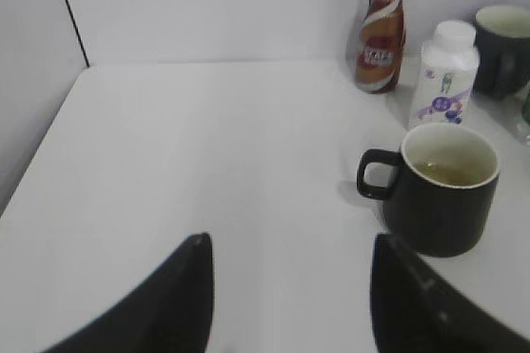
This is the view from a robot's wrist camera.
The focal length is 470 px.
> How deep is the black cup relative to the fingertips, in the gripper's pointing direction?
The remaining forward travel before the fingers are even with the black cup is 0.230 m.
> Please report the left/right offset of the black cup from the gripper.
The left/right gap between the gripper fingers and the black cup measures 0.129 m right.
